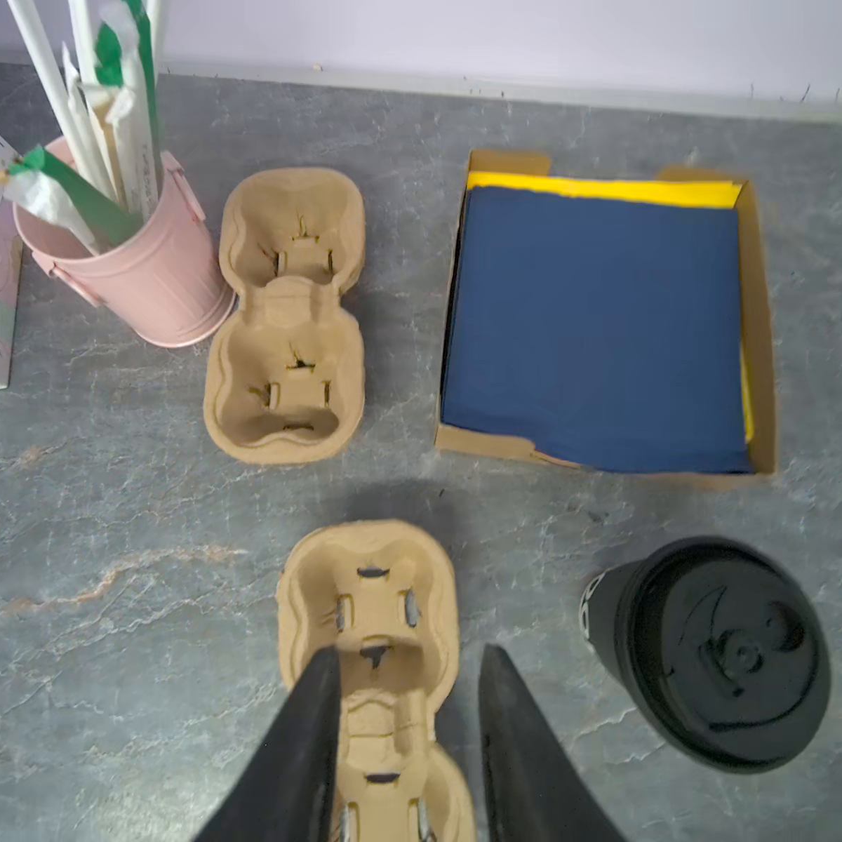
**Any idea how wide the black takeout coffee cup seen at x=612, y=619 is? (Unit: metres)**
Approximately 0.085 metres.

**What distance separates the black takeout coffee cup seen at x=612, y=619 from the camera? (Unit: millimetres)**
234 millimetres from the camera.

